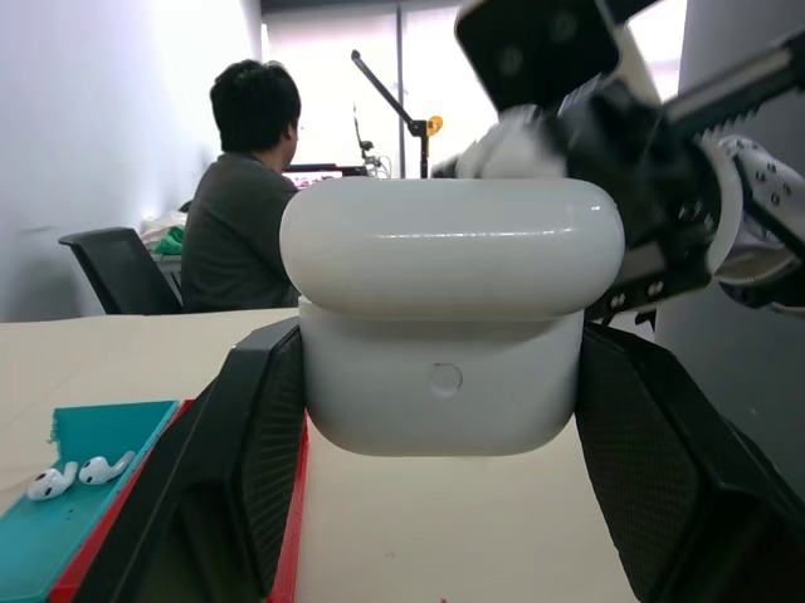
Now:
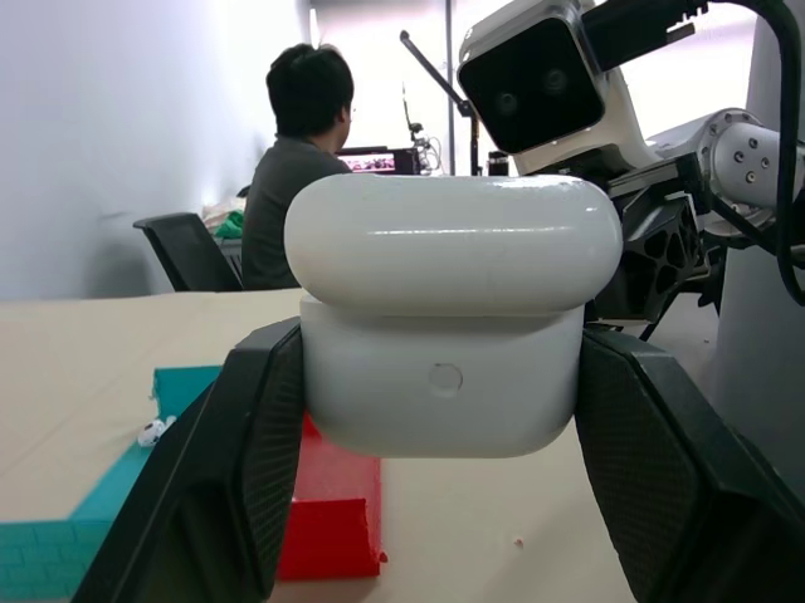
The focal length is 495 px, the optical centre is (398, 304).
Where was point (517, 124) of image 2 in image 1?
moved
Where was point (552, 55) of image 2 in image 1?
moved
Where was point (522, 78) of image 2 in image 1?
moved
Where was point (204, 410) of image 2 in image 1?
on the gripper
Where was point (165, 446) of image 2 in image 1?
on the gripper
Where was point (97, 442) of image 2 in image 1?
out of view
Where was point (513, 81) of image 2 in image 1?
moved
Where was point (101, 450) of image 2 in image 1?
out of view
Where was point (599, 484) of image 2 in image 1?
on the gripper
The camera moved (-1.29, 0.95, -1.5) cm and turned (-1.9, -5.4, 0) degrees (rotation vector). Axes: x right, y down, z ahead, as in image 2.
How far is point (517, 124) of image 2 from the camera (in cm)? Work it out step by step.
Match in image 1: it moved, so can't triangulate
Estimated depth ≈ 17.4 cm
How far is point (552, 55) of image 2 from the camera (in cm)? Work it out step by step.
Match in image 1: it moved, so can't triangulate
Estimated depth ≈ 15.6 cm
